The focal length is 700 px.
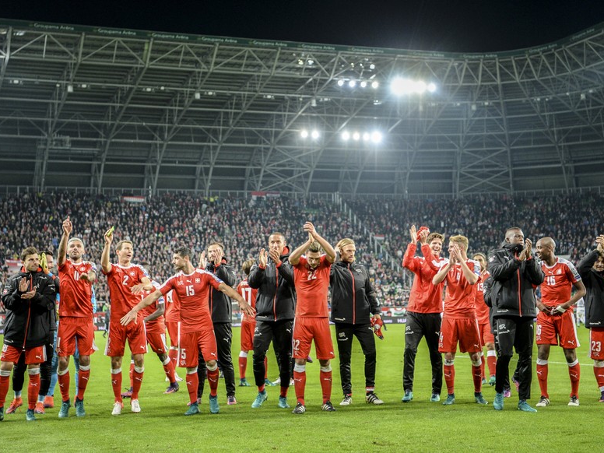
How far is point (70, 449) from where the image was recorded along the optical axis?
8031 millimetres

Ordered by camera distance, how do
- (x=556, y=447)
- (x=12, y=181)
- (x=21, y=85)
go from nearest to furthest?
1. (x=556, y=447)
2. (x=21, y=85)
3. (x=12, y=181)

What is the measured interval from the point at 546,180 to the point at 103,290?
33.7m

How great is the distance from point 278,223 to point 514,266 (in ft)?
130

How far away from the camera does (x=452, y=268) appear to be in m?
11.4

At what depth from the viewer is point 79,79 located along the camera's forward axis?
3709 cm

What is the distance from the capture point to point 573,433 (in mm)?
8171

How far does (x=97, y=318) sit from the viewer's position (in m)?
35.9

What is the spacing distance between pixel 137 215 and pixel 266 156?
9.83m

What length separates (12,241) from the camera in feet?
136

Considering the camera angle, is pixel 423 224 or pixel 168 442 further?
pixel 423 224

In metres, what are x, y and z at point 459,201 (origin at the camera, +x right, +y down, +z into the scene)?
(12.15, -1.95, 53.75)

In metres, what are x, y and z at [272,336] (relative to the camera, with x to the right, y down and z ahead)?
(-0.47, 1.79, 11.36)

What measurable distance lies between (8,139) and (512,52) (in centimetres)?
3177

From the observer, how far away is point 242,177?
52.4m

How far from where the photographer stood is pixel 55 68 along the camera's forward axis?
120 ft

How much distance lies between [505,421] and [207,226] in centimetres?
3965

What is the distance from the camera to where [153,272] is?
4168 centimetres

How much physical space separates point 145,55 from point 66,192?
1515 cm

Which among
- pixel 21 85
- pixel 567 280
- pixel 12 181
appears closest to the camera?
pixel 567 280

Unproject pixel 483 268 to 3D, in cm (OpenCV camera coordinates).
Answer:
(374, 87, 1434)

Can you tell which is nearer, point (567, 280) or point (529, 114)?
point (567, 280)

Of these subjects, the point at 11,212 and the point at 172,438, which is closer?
the point at 172,438
